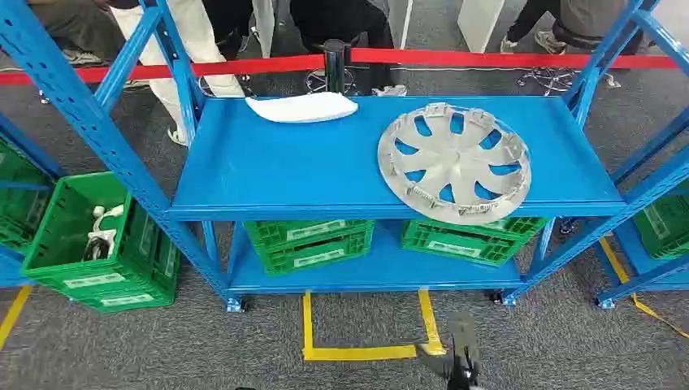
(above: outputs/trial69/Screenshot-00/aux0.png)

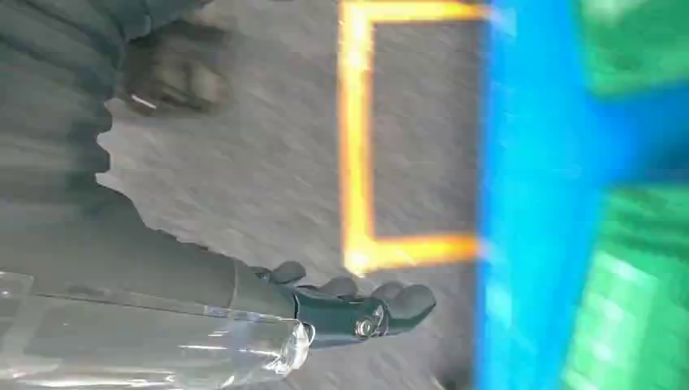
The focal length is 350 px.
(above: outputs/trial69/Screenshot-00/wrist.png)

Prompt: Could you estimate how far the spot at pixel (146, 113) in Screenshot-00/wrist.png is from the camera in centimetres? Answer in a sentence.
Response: The camera sees the spot at pixel (146, 113) in Screenshot-00/wrist.png at a depth of 70.6 centimetres.

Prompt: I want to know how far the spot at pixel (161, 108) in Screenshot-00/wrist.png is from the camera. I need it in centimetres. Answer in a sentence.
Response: The spot at pixel (161, 108) in Screenshot-00/wrist.png lies at roughly 71.7 centimetres from the camera.

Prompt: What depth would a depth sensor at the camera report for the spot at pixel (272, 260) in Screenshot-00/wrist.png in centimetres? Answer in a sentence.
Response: The spot at pixel (272, 260) in Screenshot-00/wrist.png is at a depth of 80.6 centimetres.

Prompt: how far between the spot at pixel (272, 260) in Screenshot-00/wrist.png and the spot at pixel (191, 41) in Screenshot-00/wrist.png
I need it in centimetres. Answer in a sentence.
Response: The direct distance between the spot at pixel (272, 260) in Screenshot-00/wrist.png and the spot at pixel (191, 41) in Screenshot-00/wrist.png works out to 49.7 centimetres.

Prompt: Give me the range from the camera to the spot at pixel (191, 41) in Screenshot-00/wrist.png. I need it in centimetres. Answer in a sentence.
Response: Looking through the camera, the spot at pixel (191, 41) in Screenshot-00/wrist.png is about 72.0 centimetres away.

